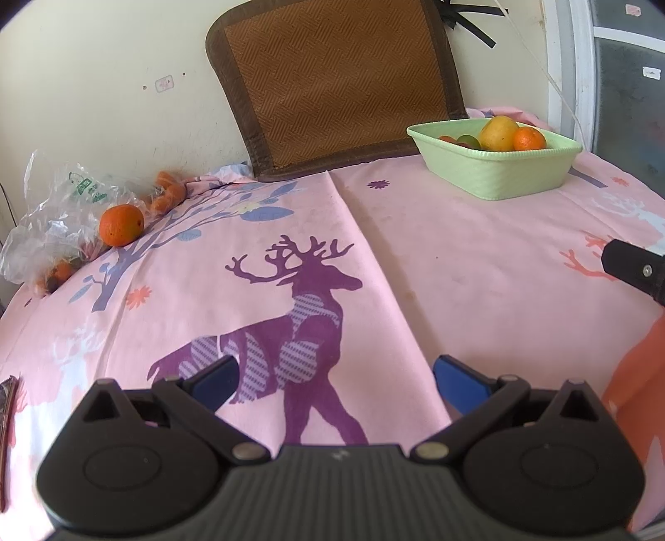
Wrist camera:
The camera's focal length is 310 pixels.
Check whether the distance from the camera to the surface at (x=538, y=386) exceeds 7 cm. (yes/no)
Yes
